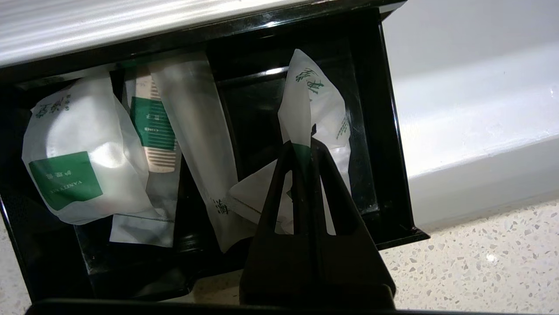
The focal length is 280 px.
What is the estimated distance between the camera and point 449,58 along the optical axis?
32.8 cm

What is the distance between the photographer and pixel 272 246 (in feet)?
0.254

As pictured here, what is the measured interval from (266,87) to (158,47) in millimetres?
69

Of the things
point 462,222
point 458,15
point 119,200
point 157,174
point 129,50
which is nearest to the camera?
point 129,50

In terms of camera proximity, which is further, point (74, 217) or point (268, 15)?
point (74, 217)

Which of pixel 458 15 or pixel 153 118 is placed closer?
pixel 153 118

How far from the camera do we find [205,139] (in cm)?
16.4

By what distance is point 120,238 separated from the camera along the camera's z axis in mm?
181

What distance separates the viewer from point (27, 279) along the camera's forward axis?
0.471 ft

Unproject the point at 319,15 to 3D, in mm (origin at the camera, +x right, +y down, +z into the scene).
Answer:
(18, -66, 129)

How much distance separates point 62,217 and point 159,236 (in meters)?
0.053

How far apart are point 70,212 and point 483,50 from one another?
0.427 m

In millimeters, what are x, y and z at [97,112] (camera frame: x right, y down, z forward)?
(-97, -26, 151)

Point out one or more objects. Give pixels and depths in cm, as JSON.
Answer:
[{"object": "long packet", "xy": [196, 131], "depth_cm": 16.3}, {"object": "comb packet", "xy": [150, 127], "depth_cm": 17.1}, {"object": "whitish packet", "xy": [305, 96], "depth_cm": 11.6}, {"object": "round flat packet", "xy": [82, 166], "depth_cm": 15.0}]

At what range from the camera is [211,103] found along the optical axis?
16.3 centimetres

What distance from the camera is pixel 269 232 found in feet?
0.271

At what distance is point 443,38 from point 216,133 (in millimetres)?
304

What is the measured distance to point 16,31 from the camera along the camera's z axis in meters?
0.122
